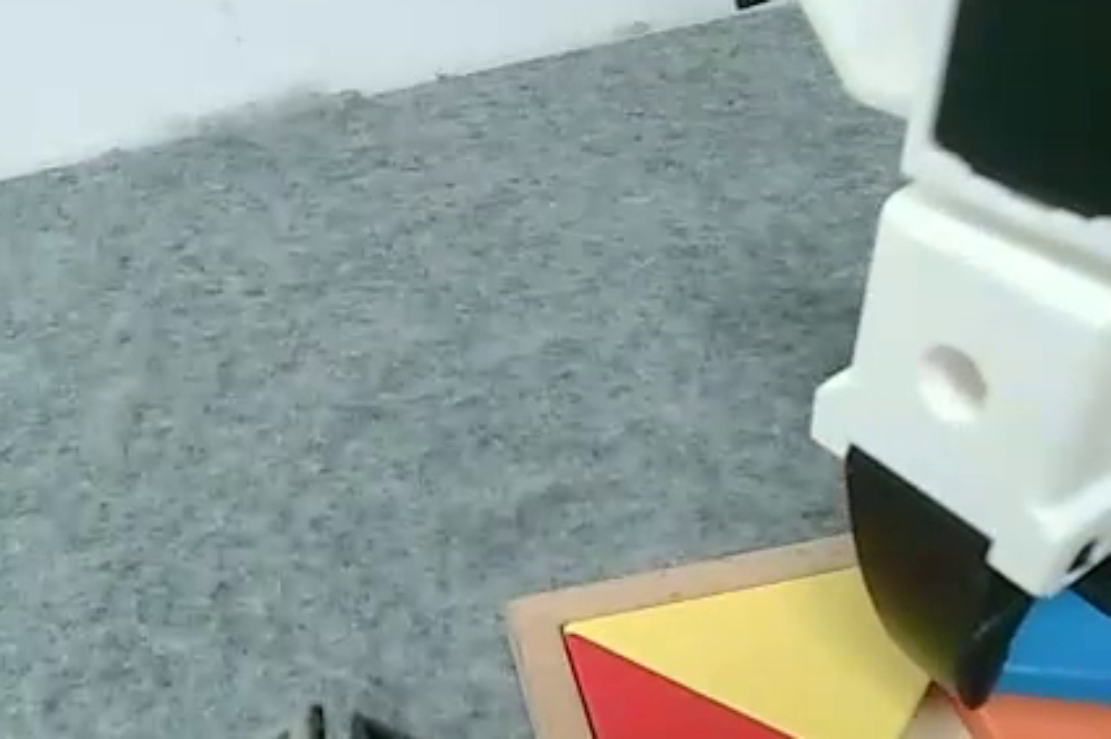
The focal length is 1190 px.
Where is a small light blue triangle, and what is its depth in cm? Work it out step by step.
Position in the image: (1070, 653)
Edges: (1099, 700), (1108, 617)
Span in the image = √((1108 − 1099)² + (700 − 617)²) = 83 px
Physical span ≈ 1.4 cm
Depth = focal length × physical span ÷ span in the image = 1190 × 1.4 ÷ 83 = 20.1 cm
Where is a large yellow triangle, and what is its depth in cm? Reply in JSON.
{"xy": [797, 653], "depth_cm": 22.9}
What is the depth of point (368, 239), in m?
0.343
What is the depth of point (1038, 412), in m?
0.133
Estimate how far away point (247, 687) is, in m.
0.256
